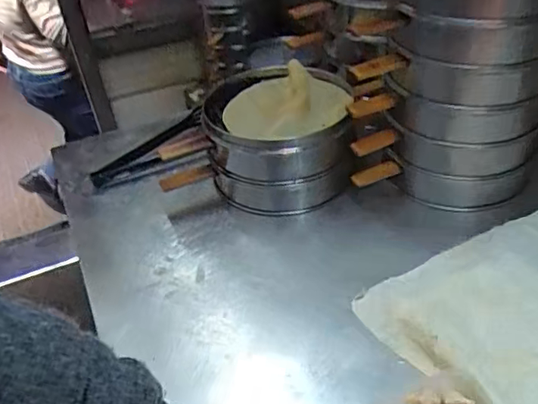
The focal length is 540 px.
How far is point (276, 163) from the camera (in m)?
0.835
